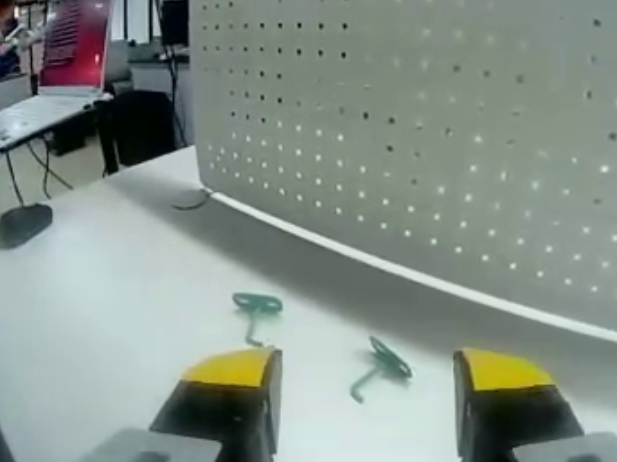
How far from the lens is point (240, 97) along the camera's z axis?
1.347 ft

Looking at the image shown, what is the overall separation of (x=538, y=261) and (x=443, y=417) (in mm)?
151

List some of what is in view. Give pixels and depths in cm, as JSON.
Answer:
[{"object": "green hook", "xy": [384, 365], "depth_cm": 27.6}, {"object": "pegboard", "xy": [574, 92], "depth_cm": 20.2}]

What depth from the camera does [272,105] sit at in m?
0.384

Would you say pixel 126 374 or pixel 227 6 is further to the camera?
pixel 227 6

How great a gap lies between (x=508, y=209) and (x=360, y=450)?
0.212m

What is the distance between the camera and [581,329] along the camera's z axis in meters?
0.272

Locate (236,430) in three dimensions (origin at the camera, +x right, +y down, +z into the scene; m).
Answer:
(-0.017, 0.045, 0.076)

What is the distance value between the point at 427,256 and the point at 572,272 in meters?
0.136

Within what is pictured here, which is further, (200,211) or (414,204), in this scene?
(200,211)

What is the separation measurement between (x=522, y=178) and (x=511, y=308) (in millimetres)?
128

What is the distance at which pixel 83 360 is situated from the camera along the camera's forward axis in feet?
0.885

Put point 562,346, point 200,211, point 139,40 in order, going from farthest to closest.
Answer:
point 139,40 → point 200,211 → point 562,346

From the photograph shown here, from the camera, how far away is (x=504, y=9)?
0.207 meters

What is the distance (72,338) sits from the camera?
0.948ft

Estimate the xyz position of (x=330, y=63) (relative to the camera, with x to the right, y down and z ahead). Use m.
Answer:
(0.017, -0.150, 0.319)

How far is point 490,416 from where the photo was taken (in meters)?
0.072

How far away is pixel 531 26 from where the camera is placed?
0.658ft
